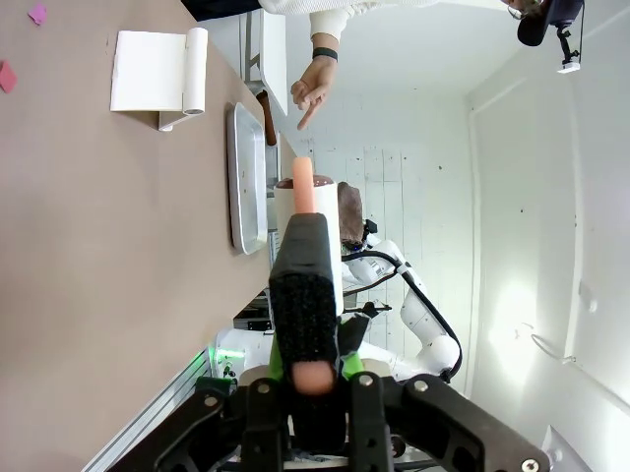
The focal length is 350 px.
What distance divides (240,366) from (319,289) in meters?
1.00

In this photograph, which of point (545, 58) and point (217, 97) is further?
point (545, 58)

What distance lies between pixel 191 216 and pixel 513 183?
3217mm

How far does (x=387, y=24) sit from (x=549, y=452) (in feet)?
11.83

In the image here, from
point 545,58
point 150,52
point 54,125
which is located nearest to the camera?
point 54,125

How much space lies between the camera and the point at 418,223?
4173 mm

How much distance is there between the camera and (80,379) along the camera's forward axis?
0.27 meters

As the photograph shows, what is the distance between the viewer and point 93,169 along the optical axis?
304mm

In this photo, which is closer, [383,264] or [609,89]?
[383,264]

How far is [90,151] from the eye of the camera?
29.5cm

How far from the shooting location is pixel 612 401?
1440 mm

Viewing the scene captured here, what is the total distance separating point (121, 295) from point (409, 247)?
4.06m

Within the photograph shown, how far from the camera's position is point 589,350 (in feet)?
5.82

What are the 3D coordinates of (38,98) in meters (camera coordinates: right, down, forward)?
(-0.238, -0.131, 0.211)

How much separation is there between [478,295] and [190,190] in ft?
13.44

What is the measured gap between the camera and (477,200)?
3.99 meters

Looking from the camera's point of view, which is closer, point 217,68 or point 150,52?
point 150,52

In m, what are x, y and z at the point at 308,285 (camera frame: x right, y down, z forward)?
(-0.004, 0.009, 0.099)

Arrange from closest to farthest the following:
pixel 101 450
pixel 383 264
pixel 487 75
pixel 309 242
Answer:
pixel 309 242, pixel 101 450, pixel 383 264, pixel 487 75

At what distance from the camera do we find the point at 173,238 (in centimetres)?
49.9

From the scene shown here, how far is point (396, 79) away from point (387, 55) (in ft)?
2.06

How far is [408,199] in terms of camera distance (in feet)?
13.67

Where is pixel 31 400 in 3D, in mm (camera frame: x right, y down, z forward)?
(-232, 118, 199)
